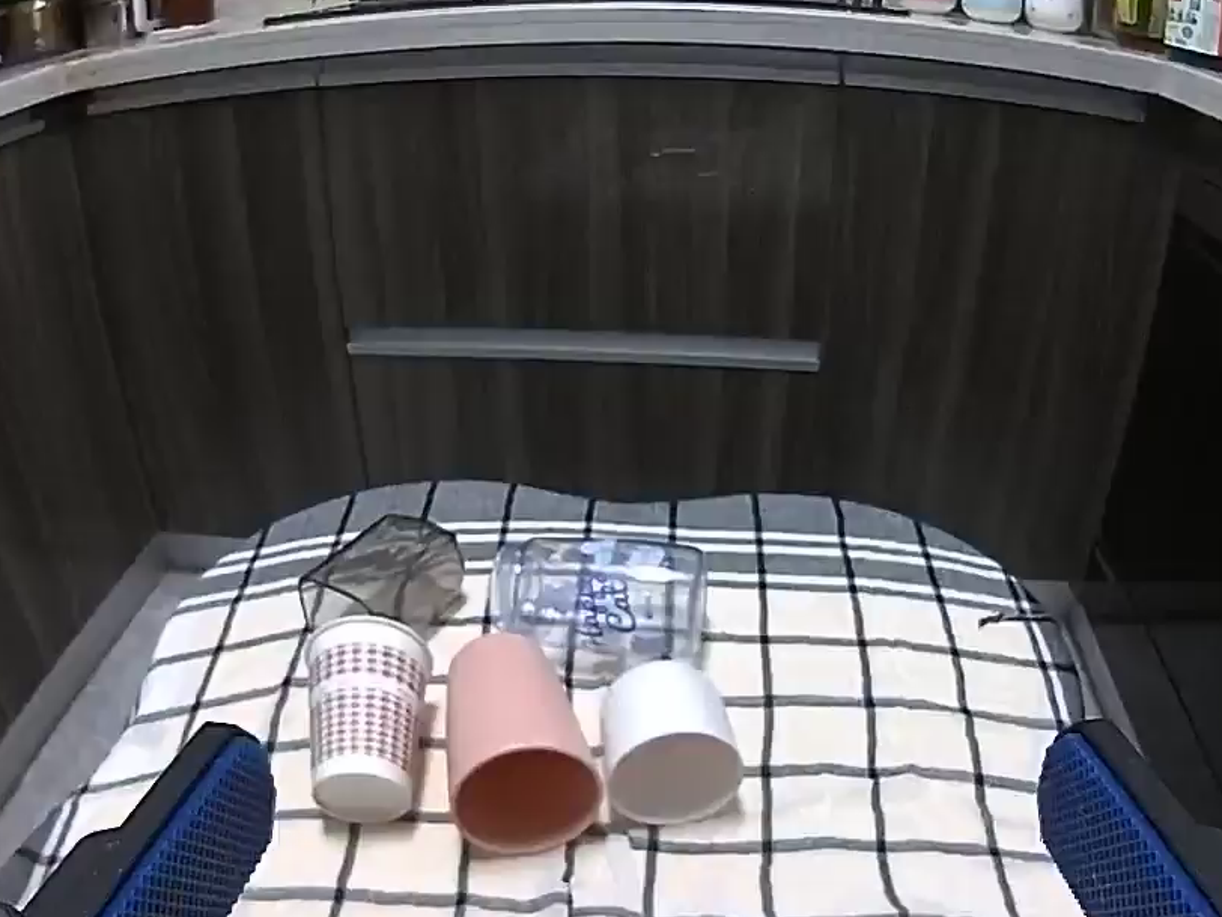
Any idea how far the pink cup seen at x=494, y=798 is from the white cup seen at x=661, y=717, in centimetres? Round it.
9 centimetres.
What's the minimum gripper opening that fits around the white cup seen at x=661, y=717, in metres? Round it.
0.06 metres.
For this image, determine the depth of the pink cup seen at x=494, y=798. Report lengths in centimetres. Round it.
44 centimetres.
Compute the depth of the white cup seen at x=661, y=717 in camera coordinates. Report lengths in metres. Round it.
0.43 metres.
